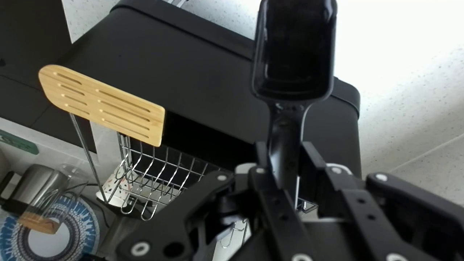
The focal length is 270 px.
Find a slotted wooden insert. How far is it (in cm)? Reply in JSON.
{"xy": [79, 94], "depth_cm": 22.7}
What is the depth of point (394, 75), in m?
0.36
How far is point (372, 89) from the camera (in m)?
0.38
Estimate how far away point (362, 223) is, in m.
0.09
